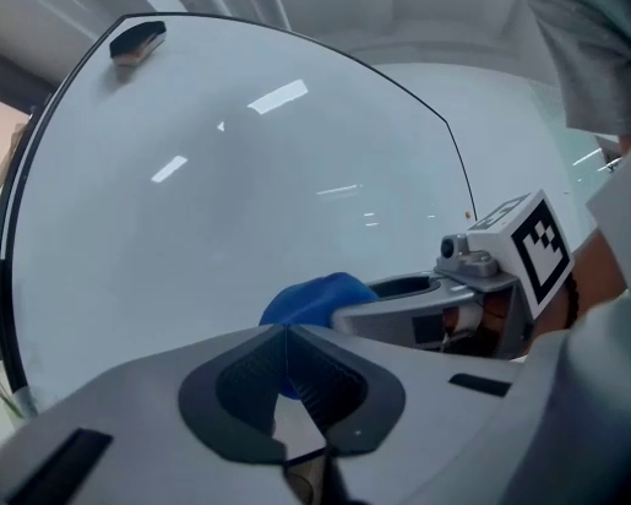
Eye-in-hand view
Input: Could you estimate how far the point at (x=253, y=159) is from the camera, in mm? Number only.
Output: 205
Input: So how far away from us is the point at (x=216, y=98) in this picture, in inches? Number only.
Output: 7.2
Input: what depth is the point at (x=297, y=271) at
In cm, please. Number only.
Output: 22.8
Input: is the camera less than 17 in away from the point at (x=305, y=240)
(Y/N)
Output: Y
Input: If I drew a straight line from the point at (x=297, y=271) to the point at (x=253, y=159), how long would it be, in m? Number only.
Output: 0.152
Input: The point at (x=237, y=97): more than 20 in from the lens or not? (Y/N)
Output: N
